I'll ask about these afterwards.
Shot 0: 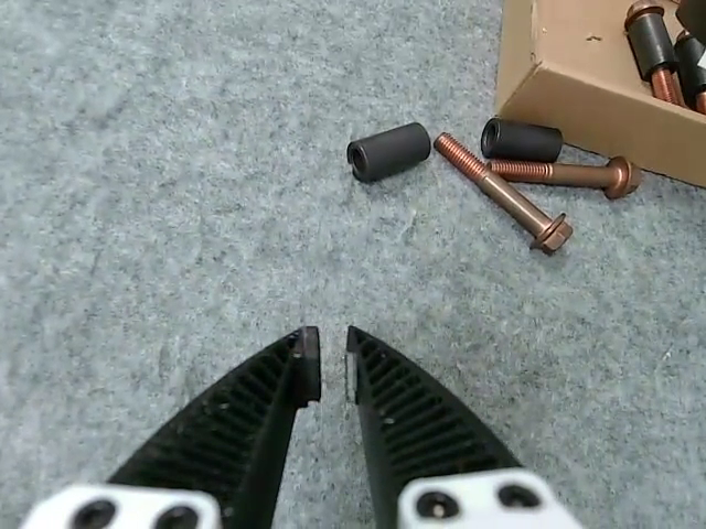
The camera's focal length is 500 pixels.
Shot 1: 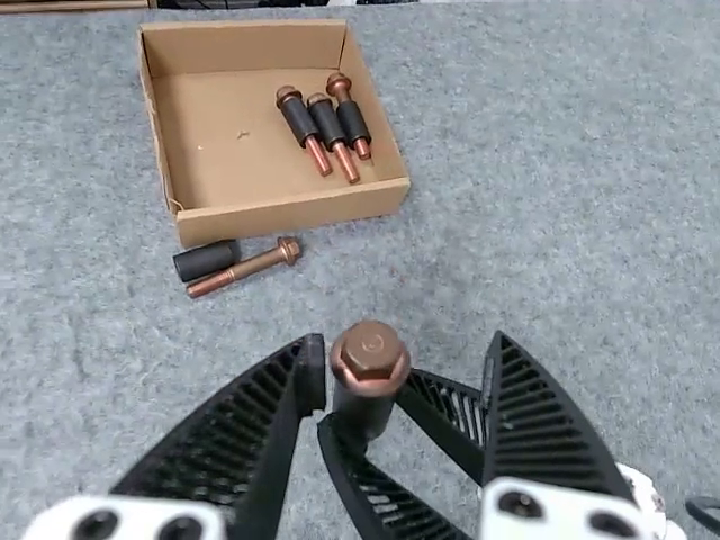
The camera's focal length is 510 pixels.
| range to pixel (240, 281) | 35 centimetres |
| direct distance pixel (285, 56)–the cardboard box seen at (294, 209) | 16 centimetres |
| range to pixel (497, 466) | 9 centimetres |
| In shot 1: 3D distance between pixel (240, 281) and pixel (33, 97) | 23 centimetres |
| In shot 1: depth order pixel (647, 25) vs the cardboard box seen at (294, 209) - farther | pixel (647, 25) |
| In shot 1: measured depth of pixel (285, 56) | 42 centimetres |
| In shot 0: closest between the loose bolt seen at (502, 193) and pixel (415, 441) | pixel (415, 441) |
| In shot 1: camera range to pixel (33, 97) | 40 centimetres |
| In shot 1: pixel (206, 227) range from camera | 33 centimetres |
